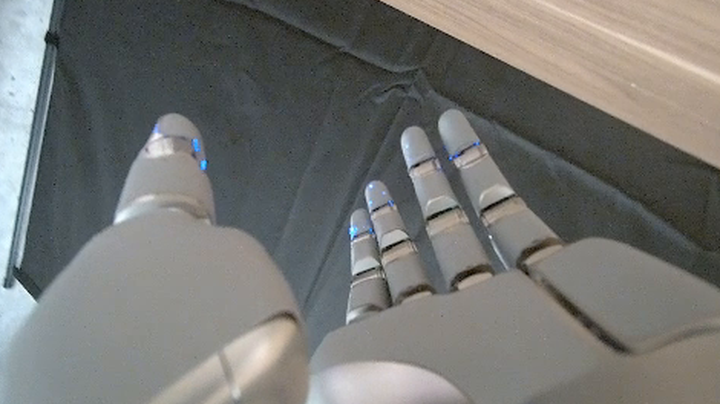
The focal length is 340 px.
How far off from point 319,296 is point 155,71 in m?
0.493

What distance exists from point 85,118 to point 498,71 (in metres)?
0.809

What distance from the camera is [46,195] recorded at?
794mm

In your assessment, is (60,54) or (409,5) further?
(60,54)

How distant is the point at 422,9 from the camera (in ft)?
1.438

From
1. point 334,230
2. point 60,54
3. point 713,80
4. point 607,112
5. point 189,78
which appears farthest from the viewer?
point 60,54

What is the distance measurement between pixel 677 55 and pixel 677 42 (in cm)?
1.8

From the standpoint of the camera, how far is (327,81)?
1.699ft

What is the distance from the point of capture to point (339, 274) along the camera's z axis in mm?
518

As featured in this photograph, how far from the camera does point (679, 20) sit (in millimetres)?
222

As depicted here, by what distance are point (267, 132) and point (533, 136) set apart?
1.285 feet

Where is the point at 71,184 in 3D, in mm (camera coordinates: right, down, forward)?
(-634, -34, 760)

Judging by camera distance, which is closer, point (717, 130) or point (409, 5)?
point (717, 130)

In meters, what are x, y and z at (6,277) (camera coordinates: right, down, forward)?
(-0.985, 0.196, 0.958)

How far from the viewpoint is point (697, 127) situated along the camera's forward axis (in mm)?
327

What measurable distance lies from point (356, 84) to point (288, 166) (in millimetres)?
156

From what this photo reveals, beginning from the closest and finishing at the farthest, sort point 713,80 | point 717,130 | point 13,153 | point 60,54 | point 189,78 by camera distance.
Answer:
point 713,80 → point 717,130 → point 189,78 → point 60,54 → point 13,153

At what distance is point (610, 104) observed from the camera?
38.5cm

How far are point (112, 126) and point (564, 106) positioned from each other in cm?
80.0

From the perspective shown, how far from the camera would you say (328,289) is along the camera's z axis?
0.524m

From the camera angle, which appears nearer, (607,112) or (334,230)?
(607,112)

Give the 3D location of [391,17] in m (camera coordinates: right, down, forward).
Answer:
(0.044, -0.235, 0.484)

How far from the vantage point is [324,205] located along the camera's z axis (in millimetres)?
525
